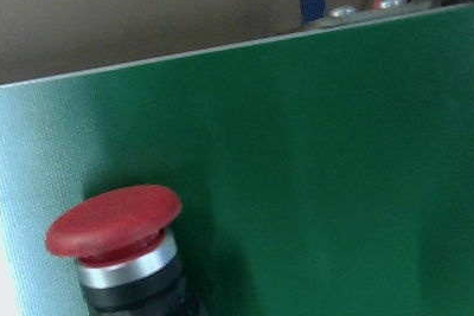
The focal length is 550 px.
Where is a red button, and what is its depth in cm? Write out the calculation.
Position in the image: (115, 226)
Opposite edges: (46, 246), (180, 207)
Apparent size = √((180 - 46)² + (246 - 207)²) = 140 px
Real size ≈ 3.8 cm
Distance = focal length × real size / apparent size = 550 × 3.8 / 140 = 14.9 cm
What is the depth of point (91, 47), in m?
0.234
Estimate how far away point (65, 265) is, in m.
0.179
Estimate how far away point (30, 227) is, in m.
0.176
